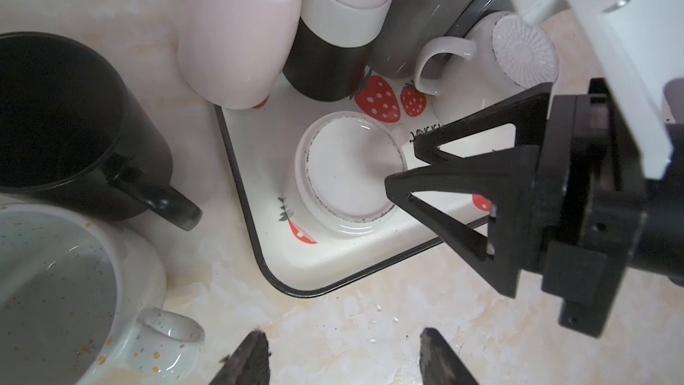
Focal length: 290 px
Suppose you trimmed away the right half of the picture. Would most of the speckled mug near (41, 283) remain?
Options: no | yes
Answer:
yes
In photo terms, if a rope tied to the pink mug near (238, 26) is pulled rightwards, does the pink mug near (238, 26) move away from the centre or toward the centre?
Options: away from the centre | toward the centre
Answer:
toward the centre
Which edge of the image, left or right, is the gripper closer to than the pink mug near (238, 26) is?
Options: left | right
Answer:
right
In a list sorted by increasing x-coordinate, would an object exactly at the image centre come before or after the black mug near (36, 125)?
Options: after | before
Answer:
after
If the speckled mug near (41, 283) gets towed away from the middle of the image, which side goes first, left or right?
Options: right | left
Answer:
left
